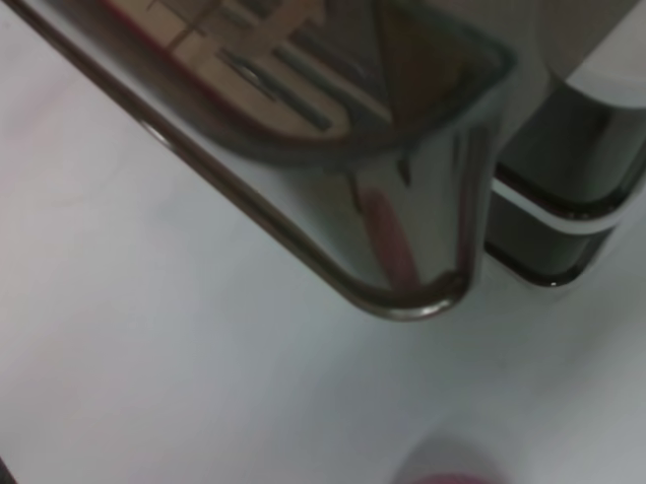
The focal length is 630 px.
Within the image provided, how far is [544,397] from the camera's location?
0.321 meters

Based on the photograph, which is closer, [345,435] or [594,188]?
[594,188]

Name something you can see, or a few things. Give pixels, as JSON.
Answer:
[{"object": "peach", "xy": [445, 477]}]

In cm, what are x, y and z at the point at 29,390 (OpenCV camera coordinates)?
(-16.8, 8.5, 36.1)

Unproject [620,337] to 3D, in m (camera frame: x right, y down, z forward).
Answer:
(0.147, 0.047, 0.321)

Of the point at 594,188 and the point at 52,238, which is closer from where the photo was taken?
the point at 594,188

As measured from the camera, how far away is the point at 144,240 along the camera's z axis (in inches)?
14.34

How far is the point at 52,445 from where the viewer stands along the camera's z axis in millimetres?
355

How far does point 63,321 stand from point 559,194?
28.1cm

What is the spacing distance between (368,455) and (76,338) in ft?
0.579

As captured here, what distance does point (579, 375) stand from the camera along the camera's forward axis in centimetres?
32.1

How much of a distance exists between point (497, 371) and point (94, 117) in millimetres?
275

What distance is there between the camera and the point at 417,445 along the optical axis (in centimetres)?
32.7

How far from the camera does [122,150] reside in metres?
0.377

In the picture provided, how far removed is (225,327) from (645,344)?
21.5 cm

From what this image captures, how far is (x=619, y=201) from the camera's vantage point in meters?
0.212

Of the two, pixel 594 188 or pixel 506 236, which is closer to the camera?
pixel 594 188

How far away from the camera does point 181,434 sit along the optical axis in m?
0.345
